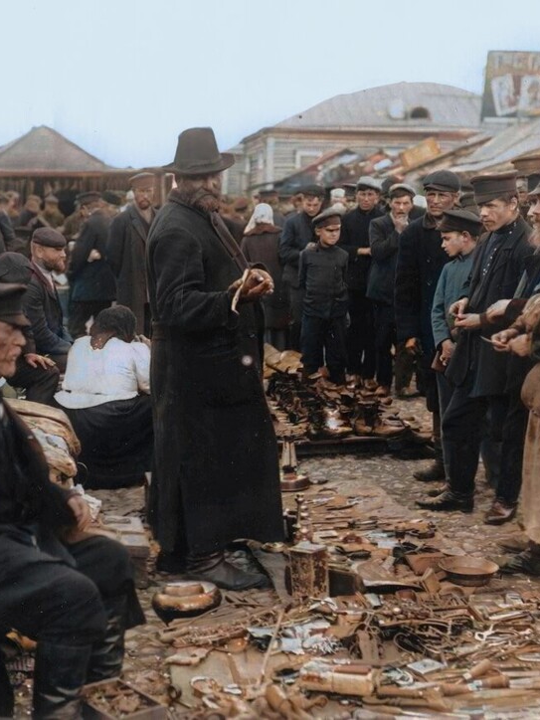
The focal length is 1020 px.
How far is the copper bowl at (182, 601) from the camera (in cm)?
474.2
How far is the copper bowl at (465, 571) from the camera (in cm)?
522.7
